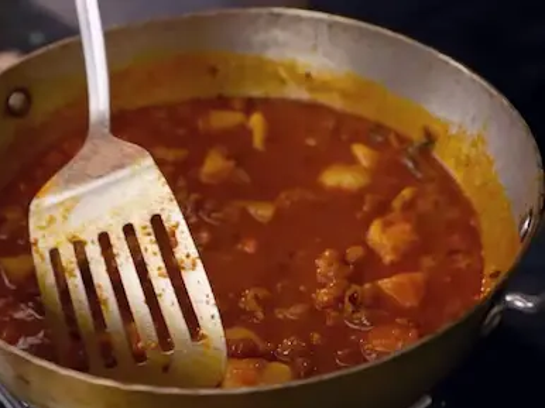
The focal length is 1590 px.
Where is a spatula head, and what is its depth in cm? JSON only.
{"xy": [103, 253], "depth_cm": 76.7}
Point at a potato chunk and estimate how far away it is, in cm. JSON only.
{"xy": [254, 373], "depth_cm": 69.7}
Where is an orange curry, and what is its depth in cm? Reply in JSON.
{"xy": [267, 237], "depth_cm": 78.2}
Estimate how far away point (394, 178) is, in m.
0.828
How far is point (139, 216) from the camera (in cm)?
75.1
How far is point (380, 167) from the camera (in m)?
0.834
